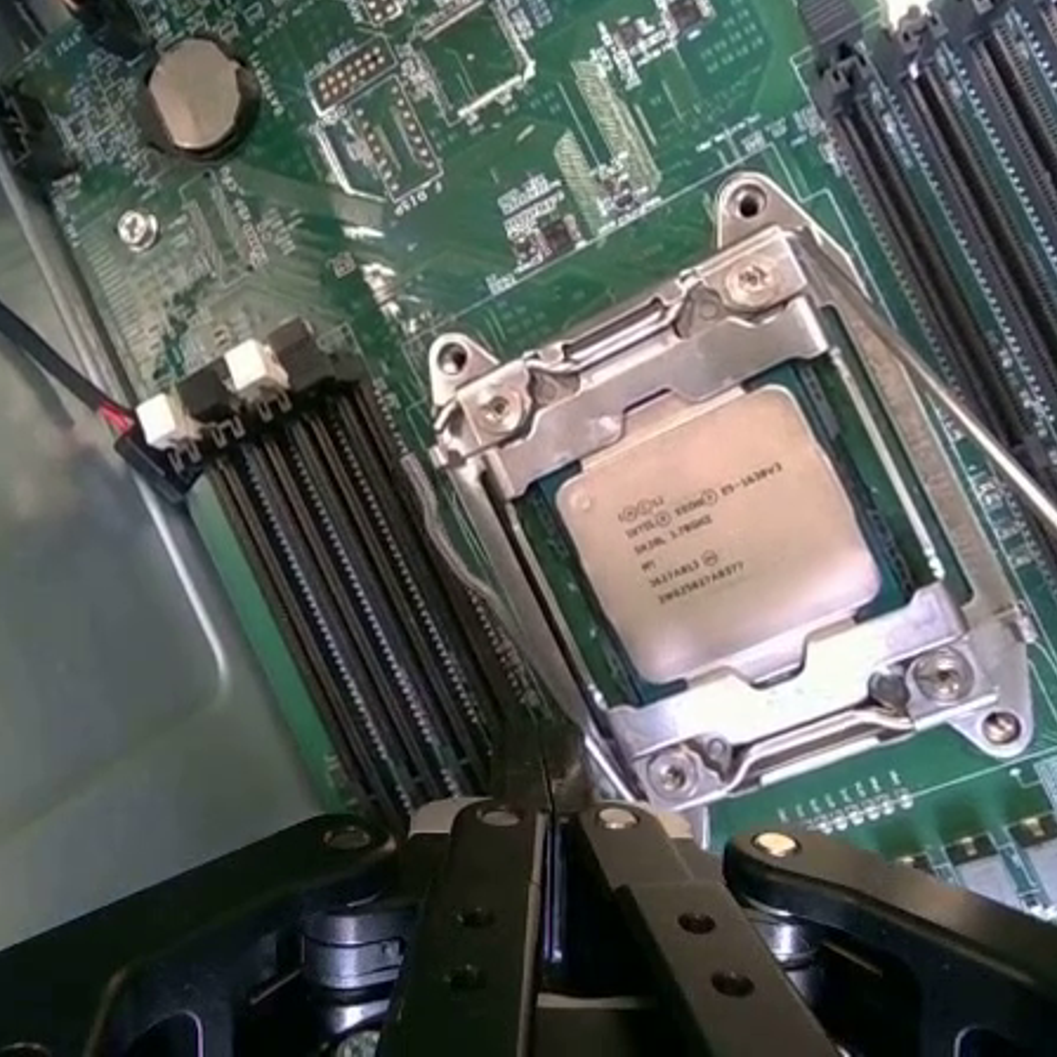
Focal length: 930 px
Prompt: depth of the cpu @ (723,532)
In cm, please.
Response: 15.1 centimetres

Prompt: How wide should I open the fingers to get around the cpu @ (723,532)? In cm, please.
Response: 4.3 centimetres

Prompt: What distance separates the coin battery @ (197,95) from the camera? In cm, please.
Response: 17.2 centimetres

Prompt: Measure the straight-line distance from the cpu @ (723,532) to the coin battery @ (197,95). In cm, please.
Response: 12.4 centimetres

